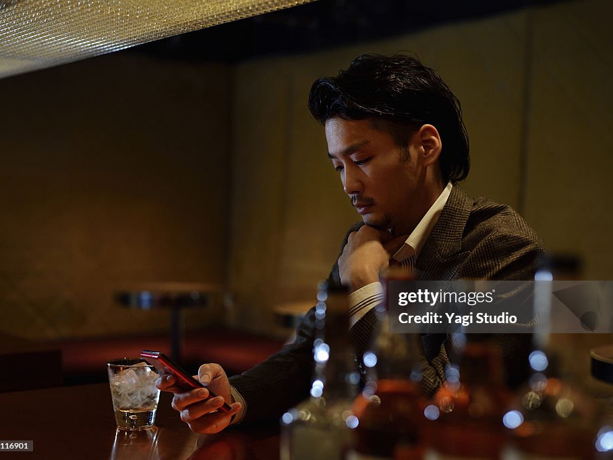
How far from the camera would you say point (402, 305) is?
87cm

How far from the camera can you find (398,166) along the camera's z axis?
59.5 inches

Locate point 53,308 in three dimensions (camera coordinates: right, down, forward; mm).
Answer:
(-1743, 542, 4982)

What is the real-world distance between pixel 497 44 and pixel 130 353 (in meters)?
2.78

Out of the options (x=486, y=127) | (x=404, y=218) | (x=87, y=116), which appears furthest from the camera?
(x=87, y=116)

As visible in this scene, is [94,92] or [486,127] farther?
[94,92]

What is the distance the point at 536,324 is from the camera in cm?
123

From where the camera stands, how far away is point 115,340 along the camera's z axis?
4942 millimetres

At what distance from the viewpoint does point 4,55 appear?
1814 mm

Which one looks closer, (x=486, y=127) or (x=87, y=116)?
(x=486, y=127)

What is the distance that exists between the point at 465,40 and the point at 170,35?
9.84ft

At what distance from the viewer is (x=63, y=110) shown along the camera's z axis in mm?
4957

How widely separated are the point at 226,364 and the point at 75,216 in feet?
5.22

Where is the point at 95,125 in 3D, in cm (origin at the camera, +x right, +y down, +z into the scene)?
(-148, -74, 508)

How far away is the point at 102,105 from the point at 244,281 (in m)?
1.65

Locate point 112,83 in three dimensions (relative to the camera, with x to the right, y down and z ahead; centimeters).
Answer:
(-138, -104, 512)

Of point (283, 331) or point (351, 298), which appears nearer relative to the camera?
point (351, 298)

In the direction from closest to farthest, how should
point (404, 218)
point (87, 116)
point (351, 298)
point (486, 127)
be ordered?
point (351, 298) → point (404, 218) → point (486, 127) → point (87, 116)

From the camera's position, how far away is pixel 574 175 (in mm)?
3590

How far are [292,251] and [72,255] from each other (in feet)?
5.02

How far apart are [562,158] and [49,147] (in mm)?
3318

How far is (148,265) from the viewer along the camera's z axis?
532 cm

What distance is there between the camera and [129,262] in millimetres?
5242
